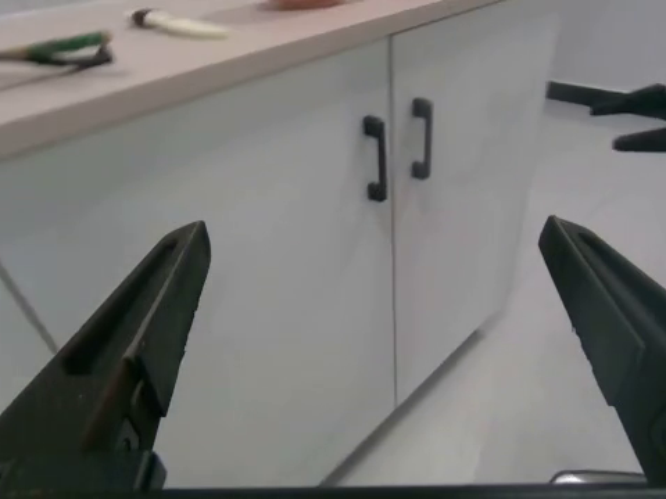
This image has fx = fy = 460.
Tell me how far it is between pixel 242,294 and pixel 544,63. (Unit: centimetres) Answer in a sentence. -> The distance from pixel 242,294 to pixel 544,63 is 62.4 centimetres.
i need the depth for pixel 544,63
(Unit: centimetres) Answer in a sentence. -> The estimated depth of pixel 544,63 from the camera is 73.6 centimetres.
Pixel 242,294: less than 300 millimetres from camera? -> no
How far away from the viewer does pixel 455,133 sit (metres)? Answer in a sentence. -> In this image, the depth of pixel 455,133 is roughly 0.637 metres.
